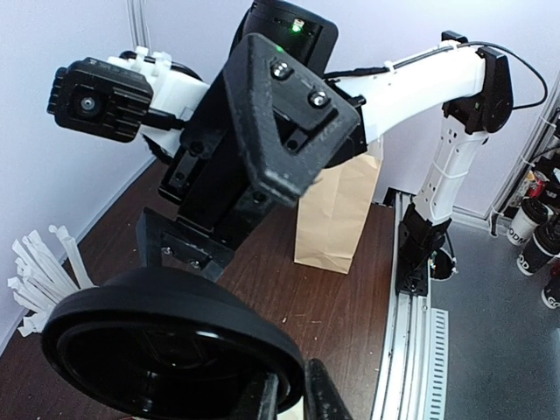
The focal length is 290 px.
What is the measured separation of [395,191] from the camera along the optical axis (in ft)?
2.51

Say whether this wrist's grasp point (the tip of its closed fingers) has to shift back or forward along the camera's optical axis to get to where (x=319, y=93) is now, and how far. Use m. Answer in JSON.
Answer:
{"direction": "forward", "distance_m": 0.029}

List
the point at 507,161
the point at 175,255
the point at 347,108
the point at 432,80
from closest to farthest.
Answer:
the point at 347,108 < the point at 175,255 < the point at 432,80 < the point at 507,161

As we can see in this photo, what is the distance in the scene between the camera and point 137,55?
0.433ft

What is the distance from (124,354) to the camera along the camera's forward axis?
97 mm

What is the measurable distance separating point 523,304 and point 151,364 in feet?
2.43

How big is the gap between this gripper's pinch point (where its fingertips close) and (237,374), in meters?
0.03

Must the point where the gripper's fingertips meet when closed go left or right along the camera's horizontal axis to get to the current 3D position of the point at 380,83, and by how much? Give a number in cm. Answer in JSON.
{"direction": "right", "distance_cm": 8.8}

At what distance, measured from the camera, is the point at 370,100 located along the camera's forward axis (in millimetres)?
251

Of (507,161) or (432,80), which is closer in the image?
(432,80)

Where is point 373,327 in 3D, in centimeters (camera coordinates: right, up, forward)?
(15.4, -19.7, 49.2)

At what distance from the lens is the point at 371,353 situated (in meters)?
0.46

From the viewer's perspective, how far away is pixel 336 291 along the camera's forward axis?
54.5 centimetres

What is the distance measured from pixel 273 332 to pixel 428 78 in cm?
29.2

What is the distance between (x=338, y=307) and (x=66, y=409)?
535 mm

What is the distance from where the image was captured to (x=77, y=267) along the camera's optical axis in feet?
1.19

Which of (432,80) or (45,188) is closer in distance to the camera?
(432,80)

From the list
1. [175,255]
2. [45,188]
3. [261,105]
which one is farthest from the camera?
[45,188]

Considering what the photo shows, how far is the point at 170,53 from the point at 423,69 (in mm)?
674

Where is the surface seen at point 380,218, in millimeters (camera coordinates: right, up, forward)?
(224, 0, 691)

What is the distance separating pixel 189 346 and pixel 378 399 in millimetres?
430

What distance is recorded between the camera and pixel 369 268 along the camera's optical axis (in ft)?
1.92

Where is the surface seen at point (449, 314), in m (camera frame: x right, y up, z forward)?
(0.321, -0.191, 0.506)

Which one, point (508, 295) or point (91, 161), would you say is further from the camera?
point (91, 161)

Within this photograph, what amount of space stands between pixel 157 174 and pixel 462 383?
0.88 m

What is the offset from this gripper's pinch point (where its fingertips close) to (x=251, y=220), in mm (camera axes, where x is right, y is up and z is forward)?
(-23, 51, 86)

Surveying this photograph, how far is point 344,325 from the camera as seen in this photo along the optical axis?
19.58 inches
